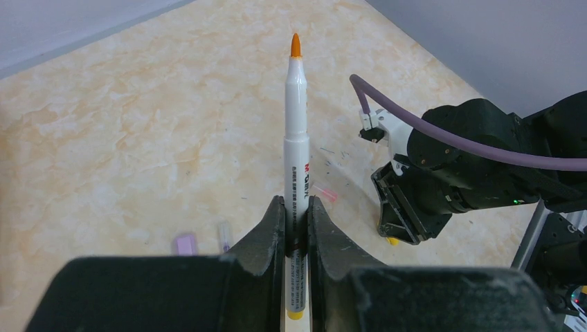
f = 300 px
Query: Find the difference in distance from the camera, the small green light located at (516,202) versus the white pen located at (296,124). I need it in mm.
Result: Approximately 151 mm
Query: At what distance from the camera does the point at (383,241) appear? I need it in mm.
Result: Approximately 431 mm
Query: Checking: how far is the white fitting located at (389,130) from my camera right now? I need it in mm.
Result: Approximately 329 mm
